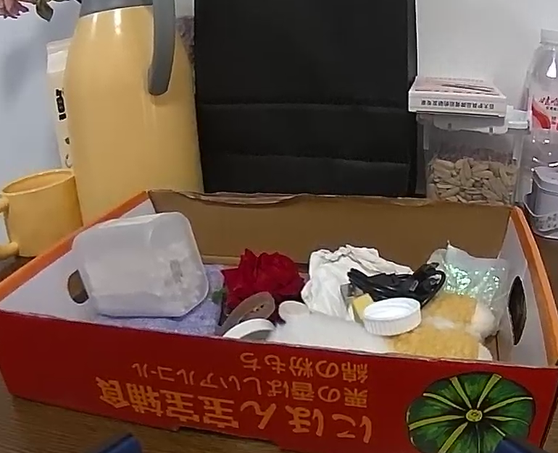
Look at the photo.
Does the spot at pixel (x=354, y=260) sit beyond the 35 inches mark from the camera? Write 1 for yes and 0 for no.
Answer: 0
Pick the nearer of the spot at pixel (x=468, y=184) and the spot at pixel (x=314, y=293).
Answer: The closer one is the spot at pixel (x=314, y=293).
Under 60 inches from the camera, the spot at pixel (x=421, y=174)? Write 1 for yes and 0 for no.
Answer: 1
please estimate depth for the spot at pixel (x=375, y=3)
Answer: I'd say 21.1 inches.
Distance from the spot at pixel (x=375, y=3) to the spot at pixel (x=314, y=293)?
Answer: Around 14.1 inches.
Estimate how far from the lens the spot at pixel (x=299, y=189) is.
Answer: Its depth is about 24.9 inches.
